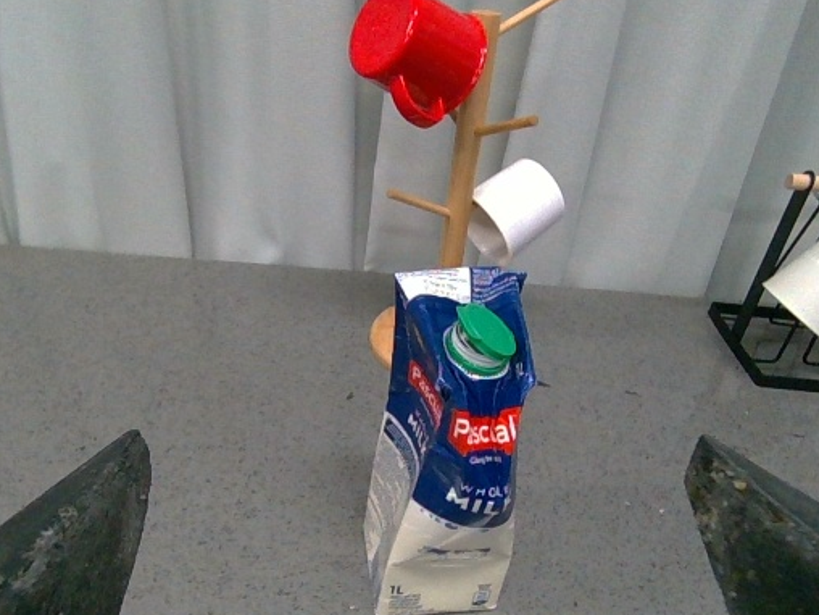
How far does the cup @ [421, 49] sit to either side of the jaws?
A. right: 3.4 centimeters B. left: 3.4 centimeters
A
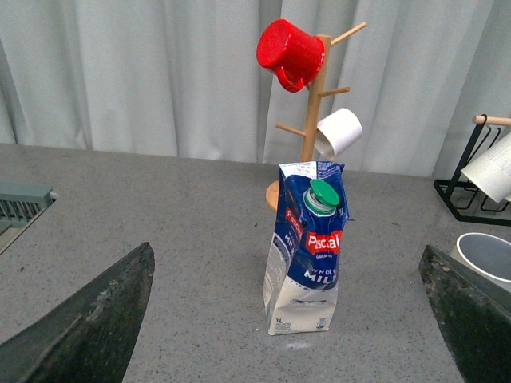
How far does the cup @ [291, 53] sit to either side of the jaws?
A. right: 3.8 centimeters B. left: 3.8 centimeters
A
